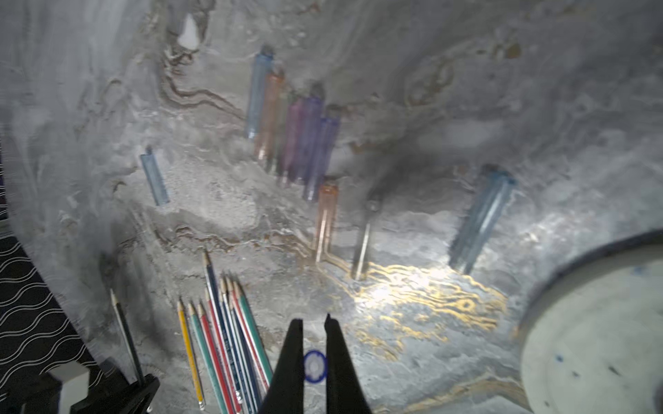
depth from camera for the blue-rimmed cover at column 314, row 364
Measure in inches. 8 in
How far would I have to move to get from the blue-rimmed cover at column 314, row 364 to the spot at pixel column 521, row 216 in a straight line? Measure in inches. 7 in
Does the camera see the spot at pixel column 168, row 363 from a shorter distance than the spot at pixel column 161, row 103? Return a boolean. false
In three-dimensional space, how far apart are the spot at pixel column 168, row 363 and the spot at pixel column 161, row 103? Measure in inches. 14 in
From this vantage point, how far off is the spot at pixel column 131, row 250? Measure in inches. 12 in
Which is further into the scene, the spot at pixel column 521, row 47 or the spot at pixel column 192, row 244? the spot at pixel column 192, row 244
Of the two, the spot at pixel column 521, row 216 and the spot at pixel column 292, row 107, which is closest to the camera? the spot at pixel column 521, row 216
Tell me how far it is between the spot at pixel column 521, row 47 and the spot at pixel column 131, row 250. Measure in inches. 16 in
